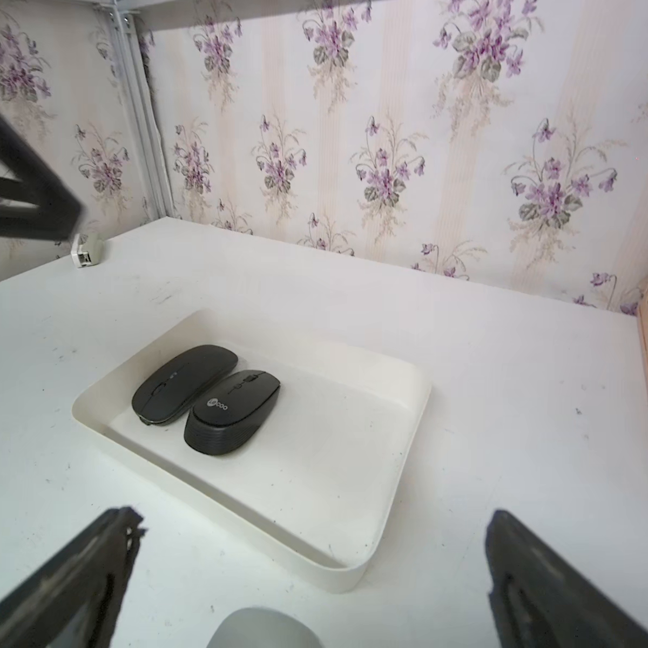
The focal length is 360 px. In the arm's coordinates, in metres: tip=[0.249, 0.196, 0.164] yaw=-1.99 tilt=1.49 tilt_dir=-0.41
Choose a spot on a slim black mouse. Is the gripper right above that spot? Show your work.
Slim black mouse: at (232, 408)
Spot straight below the gripper: below the picture
Gap right in the picture: about -0.065 m
Gap up in the picture: about 0.178 m
Picture right, in the arm's axes = (cos(yaw), sin(yaw)) = (cos(-1.99), sin(-1.99)) = (-0.407, -0.913)
Picture up, in the arm's axes = (-sin(yaw), cos(yaw)) = (0.913, -0.407)
Move = gap right * picture right + gap up * picture up = -0.065 * (-0.407, -0.913) + 0.178 * (0.913, -0.407) = (0.189, -0.013) m
Goal = tip + move = (0.249, 0.196) + (0.189, -0.013) = (0.438, 0.183) m
Length of the move = sqrt(0.189^2 + (-0.013)^2) = 0.189 m
Lined up (within 0.02 m)? 0.189 >= 0.02, so no
